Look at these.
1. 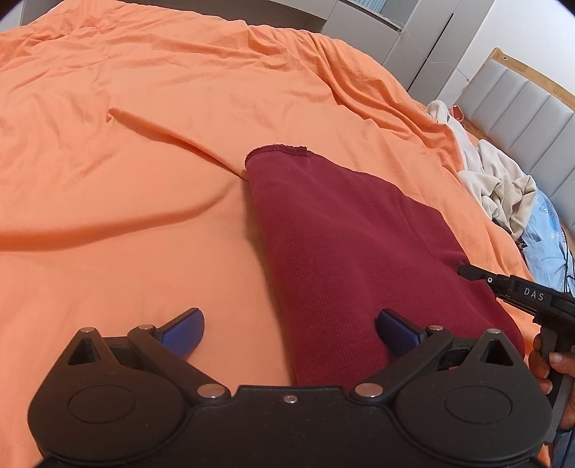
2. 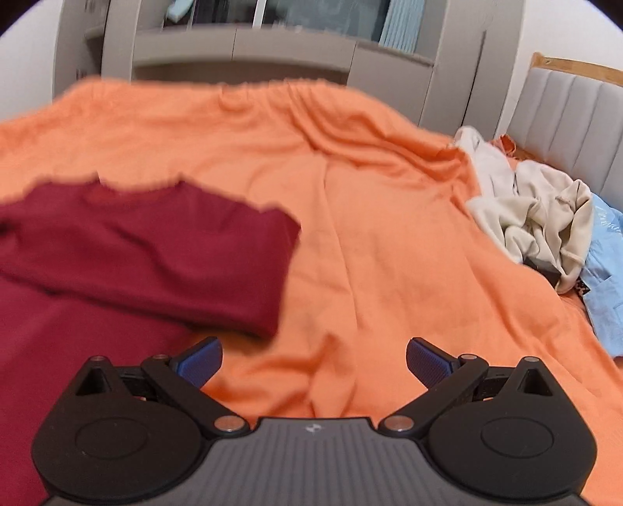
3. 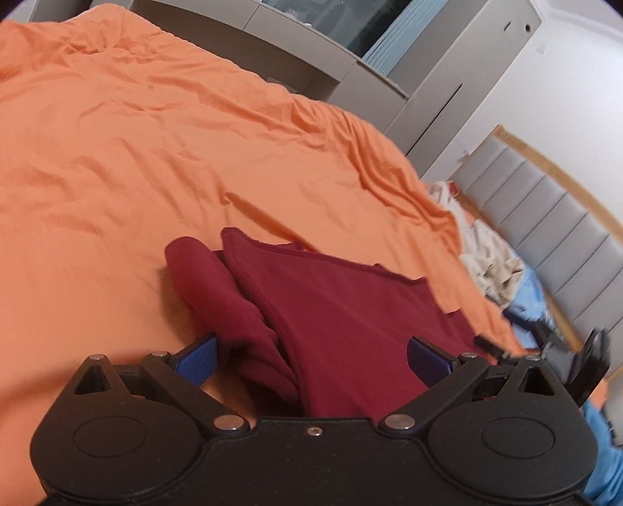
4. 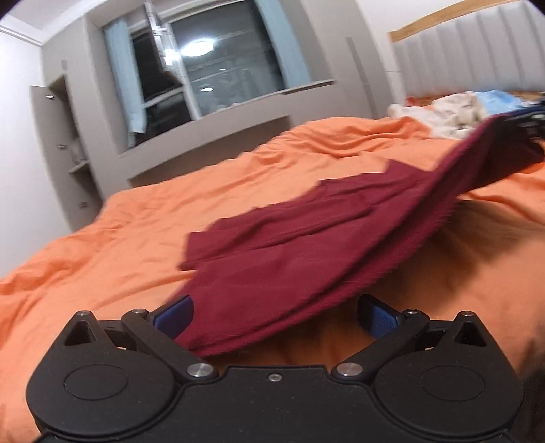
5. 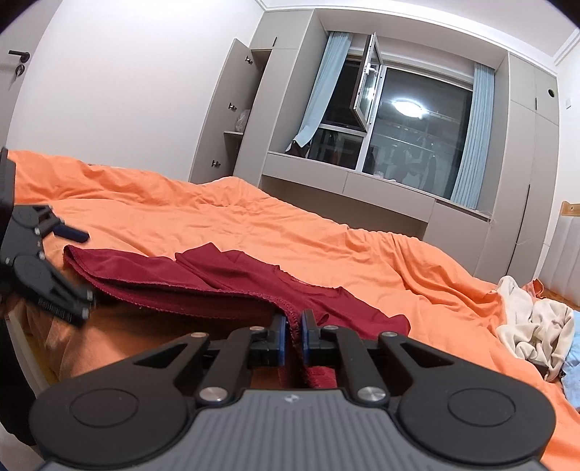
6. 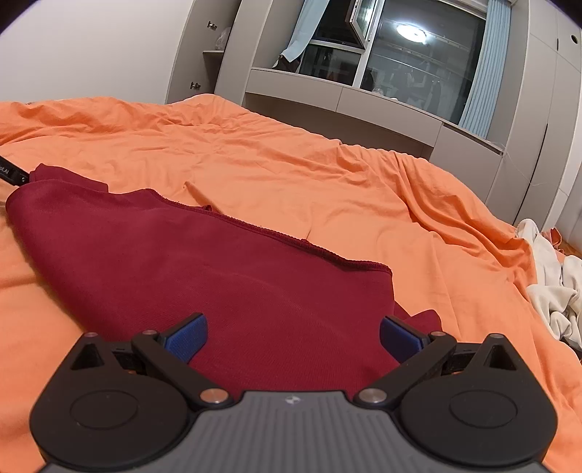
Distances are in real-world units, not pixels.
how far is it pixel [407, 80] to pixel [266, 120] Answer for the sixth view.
about 174.7 cm

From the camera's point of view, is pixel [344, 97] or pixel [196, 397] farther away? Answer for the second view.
pixel [344, 97]

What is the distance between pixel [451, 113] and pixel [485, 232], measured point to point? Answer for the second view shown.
about 146.9 cm

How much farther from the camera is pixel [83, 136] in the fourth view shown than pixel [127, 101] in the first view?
122.7 cm

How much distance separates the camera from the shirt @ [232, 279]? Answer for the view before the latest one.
about 53.1 cm

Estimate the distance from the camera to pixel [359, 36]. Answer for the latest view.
about 155.7 cm

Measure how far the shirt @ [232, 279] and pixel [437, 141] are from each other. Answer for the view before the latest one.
about 272.4 cm

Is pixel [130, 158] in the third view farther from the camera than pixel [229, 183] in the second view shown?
no

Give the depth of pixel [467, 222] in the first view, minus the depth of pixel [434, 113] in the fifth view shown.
-189.8 cm

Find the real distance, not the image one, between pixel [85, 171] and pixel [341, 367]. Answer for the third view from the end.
about 253.3 cm

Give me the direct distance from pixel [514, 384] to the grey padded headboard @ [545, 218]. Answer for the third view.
about 147.3 cm

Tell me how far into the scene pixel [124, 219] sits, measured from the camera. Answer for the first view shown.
about 18.2 cm

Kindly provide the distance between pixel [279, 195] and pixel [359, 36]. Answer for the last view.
about 196.1 cm

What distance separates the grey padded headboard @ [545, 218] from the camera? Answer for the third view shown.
about 106.4 cm

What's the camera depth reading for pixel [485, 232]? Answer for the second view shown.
about 37.8 cm

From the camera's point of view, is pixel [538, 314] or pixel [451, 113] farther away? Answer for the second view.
pixel [451, 113]

